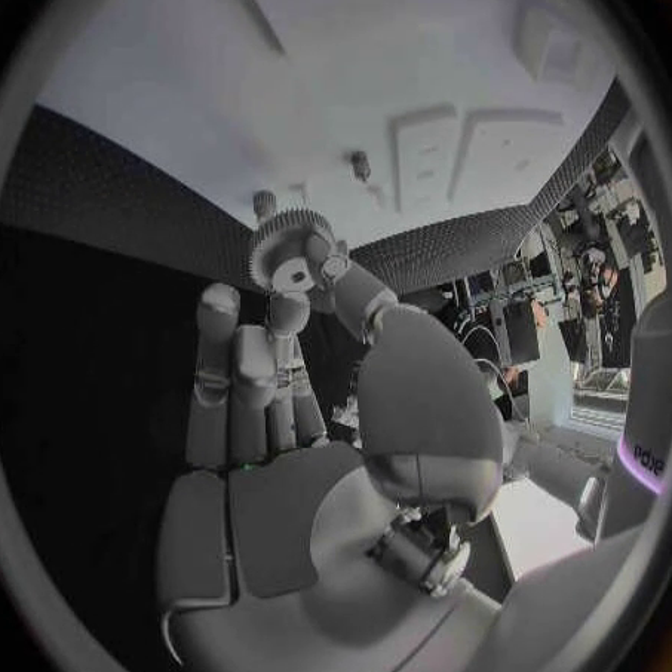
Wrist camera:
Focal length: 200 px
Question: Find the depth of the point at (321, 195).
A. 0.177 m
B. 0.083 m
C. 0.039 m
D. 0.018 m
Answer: A.

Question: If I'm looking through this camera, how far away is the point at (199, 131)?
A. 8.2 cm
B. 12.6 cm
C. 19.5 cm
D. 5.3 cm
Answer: A.

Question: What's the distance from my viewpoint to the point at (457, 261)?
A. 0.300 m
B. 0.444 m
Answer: B.

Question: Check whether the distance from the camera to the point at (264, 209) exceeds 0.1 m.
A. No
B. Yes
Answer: B.

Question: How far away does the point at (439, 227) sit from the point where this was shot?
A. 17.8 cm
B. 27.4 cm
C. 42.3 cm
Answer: B.

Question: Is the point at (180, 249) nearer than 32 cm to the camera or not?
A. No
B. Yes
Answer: B.

